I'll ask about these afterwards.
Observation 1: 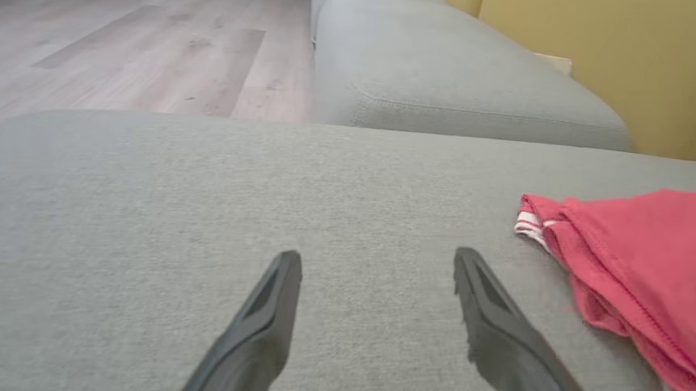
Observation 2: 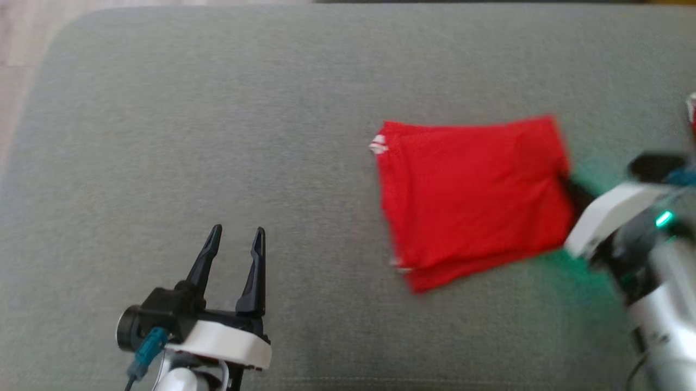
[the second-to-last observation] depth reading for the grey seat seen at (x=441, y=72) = 70.2 cm.
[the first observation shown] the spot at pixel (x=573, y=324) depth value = 21.2 cm.
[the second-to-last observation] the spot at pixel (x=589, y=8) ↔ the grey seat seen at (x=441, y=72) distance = 51.7 cm.
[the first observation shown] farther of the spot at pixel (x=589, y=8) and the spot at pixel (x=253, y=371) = The spot at pixel (x=589, y=8).
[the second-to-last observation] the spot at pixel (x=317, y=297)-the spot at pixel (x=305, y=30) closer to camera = The spot at pixel (x=317, y=297).
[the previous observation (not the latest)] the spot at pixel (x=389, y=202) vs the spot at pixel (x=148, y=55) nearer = The spot at pixel (x=389, y=202).
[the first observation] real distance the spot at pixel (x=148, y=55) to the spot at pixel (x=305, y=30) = 104.0 cm.
